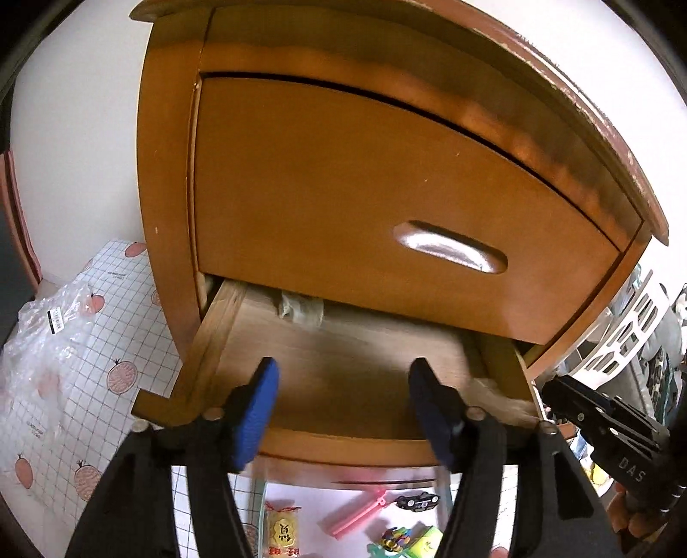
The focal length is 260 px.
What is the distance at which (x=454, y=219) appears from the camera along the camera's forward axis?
15.9cm

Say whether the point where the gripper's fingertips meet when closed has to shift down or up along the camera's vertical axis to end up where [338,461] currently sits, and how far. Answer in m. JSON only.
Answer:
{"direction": "down", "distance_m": 0.057}

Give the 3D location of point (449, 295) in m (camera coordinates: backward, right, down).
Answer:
(-0.205, 0.088, 0.000)

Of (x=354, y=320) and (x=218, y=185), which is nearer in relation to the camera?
(x=218, y=185)

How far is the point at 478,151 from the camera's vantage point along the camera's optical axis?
0.126m

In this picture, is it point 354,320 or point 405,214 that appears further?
point 354,320

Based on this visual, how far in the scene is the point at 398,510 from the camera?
31.1 centimetres

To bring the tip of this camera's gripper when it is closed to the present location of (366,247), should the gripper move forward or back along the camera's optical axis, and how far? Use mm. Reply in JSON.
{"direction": "forward", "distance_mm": 48}

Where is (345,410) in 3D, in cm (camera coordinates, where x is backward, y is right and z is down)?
(-25.4, 0.3, 11.8)

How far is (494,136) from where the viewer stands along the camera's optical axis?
0.117 m

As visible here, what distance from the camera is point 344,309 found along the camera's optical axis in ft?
1.151

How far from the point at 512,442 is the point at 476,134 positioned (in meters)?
0.156

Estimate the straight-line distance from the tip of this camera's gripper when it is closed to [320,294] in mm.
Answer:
88

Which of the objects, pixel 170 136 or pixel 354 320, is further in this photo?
pixel 354 320

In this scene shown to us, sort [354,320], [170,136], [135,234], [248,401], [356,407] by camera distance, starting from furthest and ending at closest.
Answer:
[135,234], [354,320], [356,407], [170,136], [248,401]

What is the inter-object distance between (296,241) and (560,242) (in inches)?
8.37

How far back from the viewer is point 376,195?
15.2 cm

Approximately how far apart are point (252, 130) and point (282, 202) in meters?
0.051

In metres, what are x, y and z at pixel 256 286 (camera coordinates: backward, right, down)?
(-0.335, -0.113, -0.012)

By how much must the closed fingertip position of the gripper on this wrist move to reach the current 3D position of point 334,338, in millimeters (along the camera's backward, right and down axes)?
(-185, -9, 17)

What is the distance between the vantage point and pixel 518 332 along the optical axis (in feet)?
0.770

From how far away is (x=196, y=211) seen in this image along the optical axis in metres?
0.160

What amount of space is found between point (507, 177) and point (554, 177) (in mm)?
43

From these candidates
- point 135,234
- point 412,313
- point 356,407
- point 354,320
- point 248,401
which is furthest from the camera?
point 135,234

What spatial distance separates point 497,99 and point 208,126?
170 millimetres

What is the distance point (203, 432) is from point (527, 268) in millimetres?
238

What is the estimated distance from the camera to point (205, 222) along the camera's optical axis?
6.55 inches
